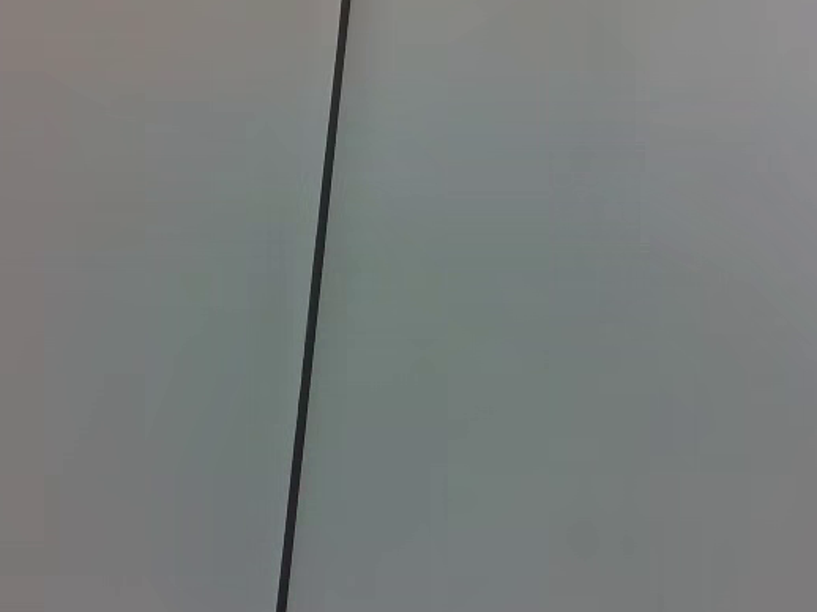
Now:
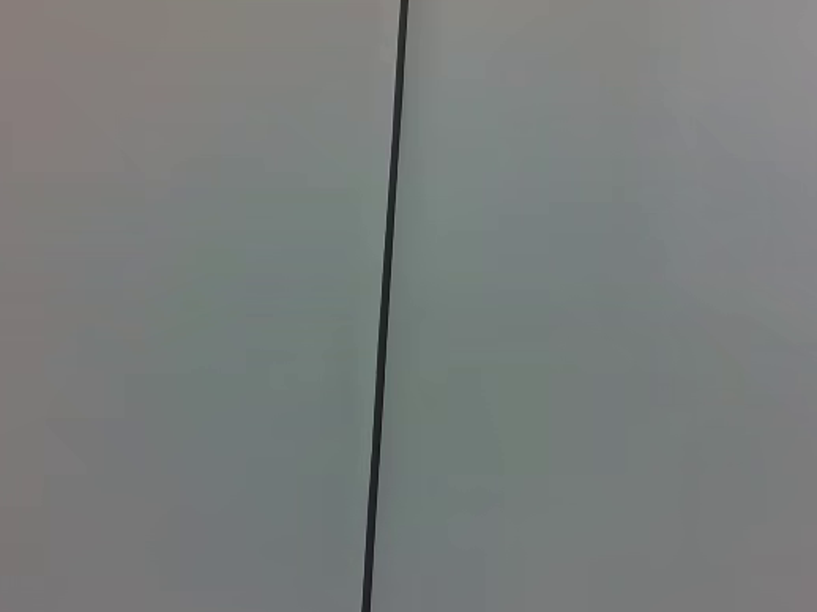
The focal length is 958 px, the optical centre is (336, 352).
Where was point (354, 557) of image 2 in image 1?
[274, 509]
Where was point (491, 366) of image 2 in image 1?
[436, 302]
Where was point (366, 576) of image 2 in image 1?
[287, 530]
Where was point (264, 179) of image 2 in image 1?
[186, 76]
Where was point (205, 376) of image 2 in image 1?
[109, 297]
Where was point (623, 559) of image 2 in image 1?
[571, 518]
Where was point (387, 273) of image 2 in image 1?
[324, 194]
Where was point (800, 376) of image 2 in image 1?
[773, 323]
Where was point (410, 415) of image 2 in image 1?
[344, 353]
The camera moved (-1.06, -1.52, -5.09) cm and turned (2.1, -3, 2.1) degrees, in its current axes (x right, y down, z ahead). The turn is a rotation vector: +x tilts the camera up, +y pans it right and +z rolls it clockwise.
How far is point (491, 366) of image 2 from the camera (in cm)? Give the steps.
Match in image 1: (436, 302)
Lens distortion: small
Corrected for the turn = (436, 302) rotated by (-2.1, 3, -2.1) degrees = (486, 332)
Disparity in y = 332 − 366 = -34 px
Pixels from centre = 332 − 352 = -20 px
Depth = (focal length × move down − pixels from centre × move ahead) / disparity = (958 × (-1.52) − (-20) × (-5.09)) / (-34) = (-1456.16 − 101.8) / (-34) = -1557.96 / (-34) = 45.8 cm
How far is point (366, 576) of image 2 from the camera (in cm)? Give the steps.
Match in image 1: (287, 530)
Lens distortion: small
Corrected for the turn = (287, 530) rotated by (-2.1, 3, -2.1) degrees = (344, 567)
Disparity in x = 344 − 366 = -22 px
Pixels from centre = 344 − 336 = 8 px
Depth = (focal length × move right − pixels from centre × move ahead) / disparity = (958 × (-1.06) − 8 × (-5.09)) / (-22) = (-1015.48 − (-40.72)) / (-22) = -974.76 / (-22) = 44.3 cm
